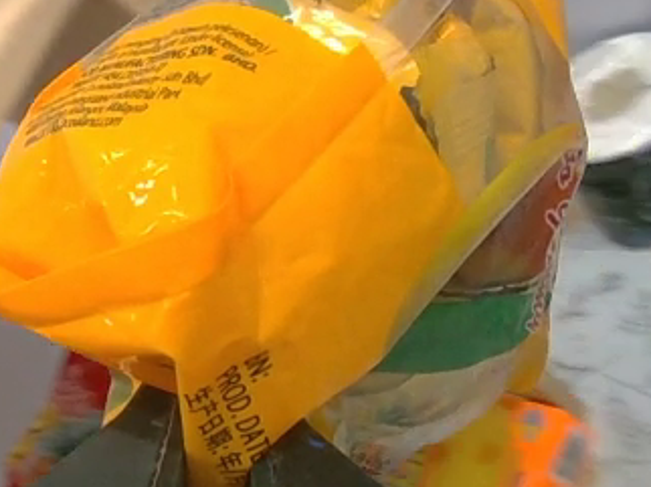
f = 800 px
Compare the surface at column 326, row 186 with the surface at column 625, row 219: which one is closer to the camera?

surface at column 326, row 186

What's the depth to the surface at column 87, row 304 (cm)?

8.9

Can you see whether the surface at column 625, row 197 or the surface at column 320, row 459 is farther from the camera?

surface at column 625, row 197

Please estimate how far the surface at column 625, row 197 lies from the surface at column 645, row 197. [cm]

1.2

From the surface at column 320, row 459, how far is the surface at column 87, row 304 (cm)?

3.2

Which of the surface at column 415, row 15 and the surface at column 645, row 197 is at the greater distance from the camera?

surface at column 645, row 197

